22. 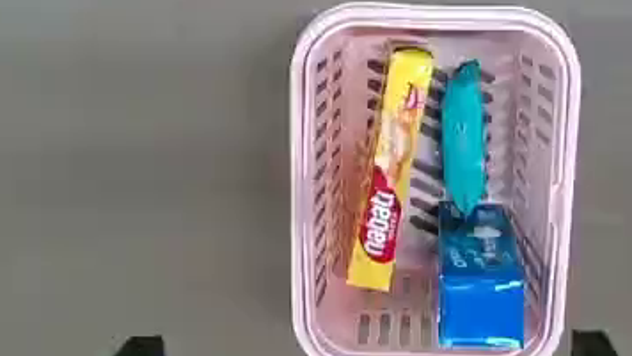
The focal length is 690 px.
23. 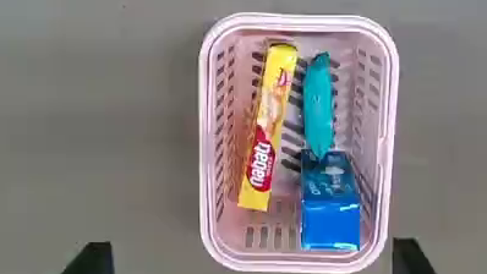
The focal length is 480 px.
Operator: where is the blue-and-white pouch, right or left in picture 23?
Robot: Right.
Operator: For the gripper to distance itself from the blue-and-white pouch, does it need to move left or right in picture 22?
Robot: Left.
